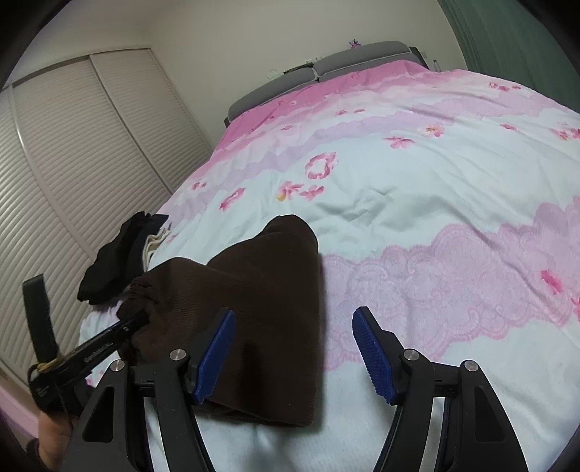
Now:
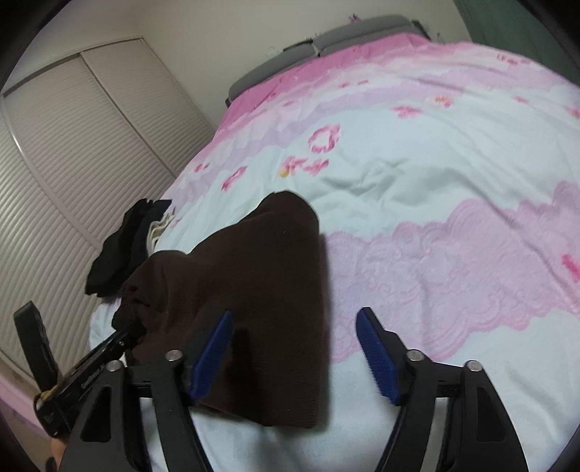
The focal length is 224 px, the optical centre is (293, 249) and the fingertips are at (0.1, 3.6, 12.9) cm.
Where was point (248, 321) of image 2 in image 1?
[249, 326]
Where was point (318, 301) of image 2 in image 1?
[316, 312]
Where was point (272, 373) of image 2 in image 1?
[270, 377]
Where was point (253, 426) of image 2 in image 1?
[248, 429]
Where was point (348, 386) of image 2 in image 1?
[339, 392]
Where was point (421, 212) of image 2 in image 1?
[407, 237]
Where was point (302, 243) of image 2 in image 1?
[306, 260]
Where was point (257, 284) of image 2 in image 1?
[258, 297]
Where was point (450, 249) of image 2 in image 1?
[434, 269]
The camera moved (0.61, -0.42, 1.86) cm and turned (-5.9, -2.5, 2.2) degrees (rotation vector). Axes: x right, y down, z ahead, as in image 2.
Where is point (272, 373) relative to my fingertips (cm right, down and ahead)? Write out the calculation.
In image 1: (270, 377)
Lens distortion: too large to triangulate
Depth: about 12.5 cm
Right of the camera: about -1.3 cm
Down from the camera: about 7.8 cm
Offset = (right, down, depth) - fingertips = (-1.3, 7.8, 12.5) - (0.1, 3.6, 12.9) = (-1.4, 4.2, -0.4) cm
Between the fingers? no
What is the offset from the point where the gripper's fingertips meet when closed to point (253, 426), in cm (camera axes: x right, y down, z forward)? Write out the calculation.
In image 1: (248, 429)
Lens distortion: too large to triangulate
Depth: about 13.1 cm
Right of the camera: about -3.1 cm
Down from the camera: about 13.7 cm
Offset = (right, down, depth) - fingertips = (-3.1, 13.7, 13.1) - (0.1, 3.6, 12.9) = (-3.2, 10.1, 0.2) cm
Between the fingers? no
